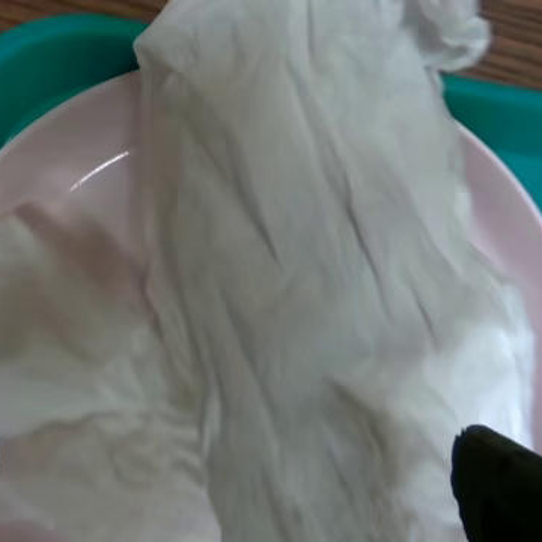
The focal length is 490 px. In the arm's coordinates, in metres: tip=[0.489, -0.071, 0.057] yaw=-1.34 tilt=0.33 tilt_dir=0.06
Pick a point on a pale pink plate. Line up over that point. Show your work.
Pale pink plate: pixel (66, 160)
Spot straight below the gripper: (216, 385)
Offset right in the image ≈ -0.040 m
Offset up in the image ≈ 0.058 m
Image right, in the arm's axes = (cos(yaw), sin(yaw)) = (cos(-1.34), sin(-1.34)) = (0.229, -0.973)
Image up, in the arm's axes = (-sin(yaw), cos(yaw)) = (0.973, 0.229)
Move = offset right × image right + offset up × image up = -0.040 × (0.229, -0.973) + 0.058 × (0.973, 0.229) = (0.047, 0.052) m
Target = tip + move = (0.489, -0.071) + (0.047, 0.052) = (0.536, -0.019) m
Distance to move = √(0.047² + 0.052²) = 0.070 m
Lined up before moving (within 0.02 m)? 0.070 ≥ 0.02, so no
